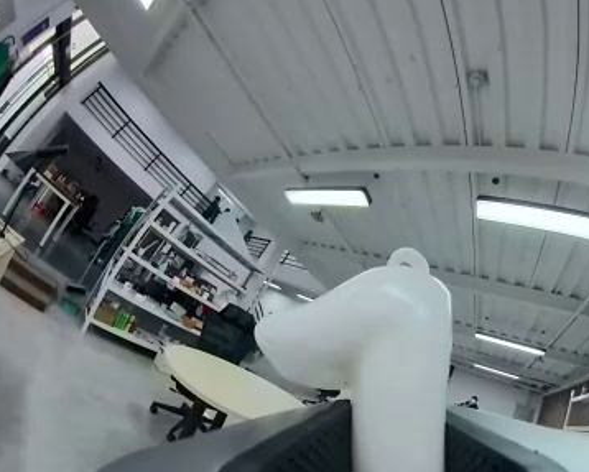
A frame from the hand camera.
Depth to the point at x=441, y=270, please. In m, please.
Looking through the camera, the point at x=441, y=270 is about 3.0 meters away.
Depth to the point at x=191, y=395, please. In m, please.
Looking through the camera, the point at x=191, y=395 is about 1.6 meters away.
Depth to the point at x=530, y=114, please. In m, please.
Looking through the camera, the point at x=530, y=114 is about 1.0 meters away.
Depth to the point at x=384, y=147, please. In m, please.
Looking through the camera, the point at x=384, y=147 is about 2.1 meters away.
Depth to the point at x=504, y=145, please. In m, please.
Looking through the camera, the point at x=504, y=145 is about 1.3 meters away.
Depth to the point at x=423, y=69, please. In m, please.
Looking through the camera, the point at x=423, y=69 is about 1.4 meters away.
Estimate depth: the point at x=540, y=125. In m, please.
The distance from the camera to the point at x=540, y=125 comes out to 1.0 meters.
